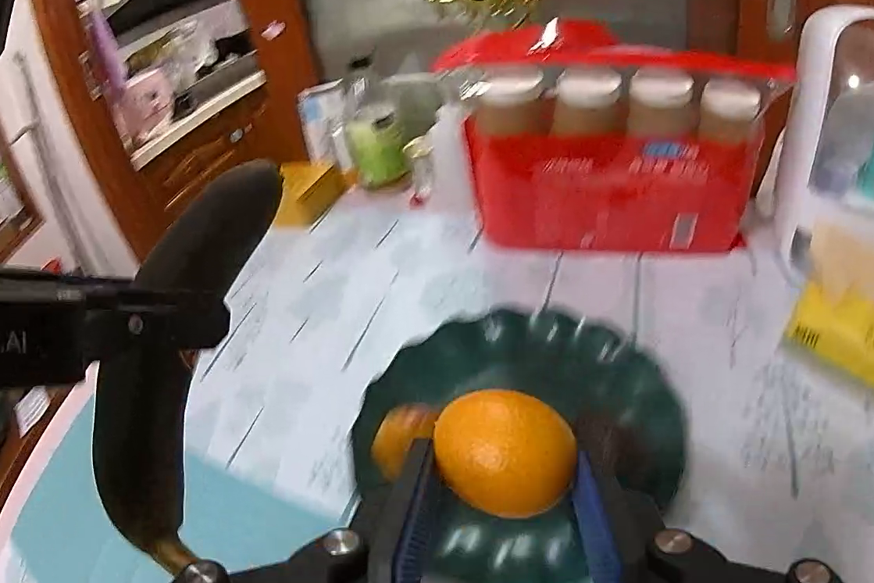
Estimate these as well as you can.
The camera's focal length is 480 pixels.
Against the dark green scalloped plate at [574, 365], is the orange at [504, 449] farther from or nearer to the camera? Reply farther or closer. closer
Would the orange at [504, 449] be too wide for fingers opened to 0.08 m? Nope
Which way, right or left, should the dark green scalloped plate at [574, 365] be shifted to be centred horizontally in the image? left
